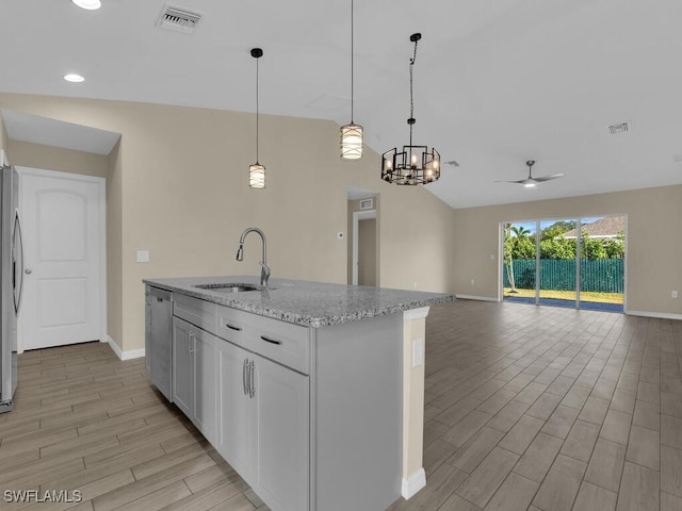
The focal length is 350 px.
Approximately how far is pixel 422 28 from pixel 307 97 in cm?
174

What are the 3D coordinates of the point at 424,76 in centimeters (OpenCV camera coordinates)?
(106, -228, 445)

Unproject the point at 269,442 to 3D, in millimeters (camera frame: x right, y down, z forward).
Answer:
(-302, 785, 1470)

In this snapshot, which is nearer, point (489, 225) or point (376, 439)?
point (376, 439)

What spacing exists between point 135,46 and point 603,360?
17.9ft

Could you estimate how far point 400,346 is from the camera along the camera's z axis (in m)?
1.63

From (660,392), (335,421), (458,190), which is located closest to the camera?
(335,421)

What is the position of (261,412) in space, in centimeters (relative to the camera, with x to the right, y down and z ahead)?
(-34, 68, 150)

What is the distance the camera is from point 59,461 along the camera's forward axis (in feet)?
6.42

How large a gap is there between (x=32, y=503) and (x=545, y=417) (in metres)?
3.01

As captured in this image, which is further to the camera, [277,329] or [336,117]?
[336,117]

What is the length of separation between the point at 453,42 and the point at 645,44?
1.89 m

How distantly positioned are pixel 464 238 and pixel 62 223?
27.5ft

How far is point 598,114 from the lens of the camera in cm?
475

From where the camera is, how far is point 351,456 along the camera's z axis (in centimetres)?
139

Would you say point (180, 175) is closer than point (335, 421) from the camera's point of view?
No

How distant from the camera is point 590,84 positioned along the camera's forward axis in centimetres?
420

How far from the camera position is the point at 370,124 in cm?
609

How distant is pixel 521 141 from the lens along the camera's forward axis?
5.68 m

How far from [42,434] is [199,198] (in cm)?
283

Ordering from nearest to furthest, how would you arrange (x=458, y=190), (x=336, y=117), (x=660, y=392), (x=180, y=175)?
(x=660, y=392)
(x=180, y=175)
(x=336, y=117)
(x=458, y=190)

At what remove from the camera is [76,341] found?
14.4ft

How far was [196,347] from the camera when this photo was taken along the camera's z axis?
2.08 m
